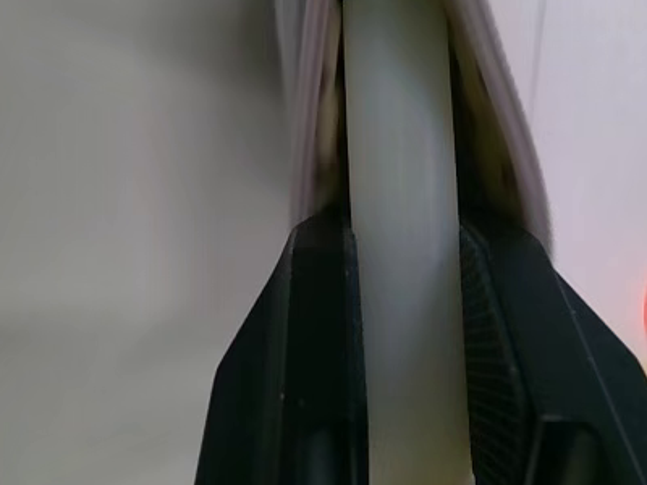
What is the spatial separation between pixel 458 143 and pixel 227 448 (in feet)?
0.168

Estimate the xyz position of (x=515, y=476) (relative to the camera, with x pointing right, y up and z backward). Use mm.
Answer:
(19, -23, -64)

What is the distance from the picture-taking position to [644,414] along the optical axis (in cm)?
6.1

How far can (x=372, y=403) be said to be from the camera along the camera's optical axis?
0.081 metres

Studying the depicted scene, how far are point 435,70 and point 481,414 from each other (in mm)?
43

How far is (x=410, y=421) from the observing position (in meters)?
0.080

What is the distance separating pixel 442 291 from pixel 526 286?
0.012 m

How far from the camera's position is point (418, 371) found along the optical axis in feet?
0.263

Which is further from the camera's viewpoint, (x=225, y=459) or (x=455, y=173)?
(x=455, y=173)

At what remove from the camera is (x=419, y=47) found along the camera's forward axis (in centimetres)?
8.1

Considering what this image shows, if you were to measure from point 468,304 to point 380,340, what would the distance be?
0.47 inches

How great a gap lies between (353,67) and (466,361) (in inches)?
1.59

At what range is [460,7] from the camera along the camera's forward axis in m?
0.078

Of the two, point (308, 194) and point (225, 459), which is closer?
point (225, 459)

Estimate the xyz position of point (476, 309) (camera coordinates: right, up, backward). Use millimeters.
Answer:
(18, -8, -74)

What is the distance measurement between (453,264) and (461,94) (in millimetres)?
23

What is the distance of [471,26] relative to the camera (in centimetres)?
7.8

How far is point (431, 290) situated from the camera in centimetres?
8.0

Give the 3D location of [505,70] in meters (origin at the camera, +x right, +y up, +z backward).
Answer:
(0.023, 0.022, -0.080)

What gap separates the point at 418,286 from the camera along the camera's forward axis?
80mm
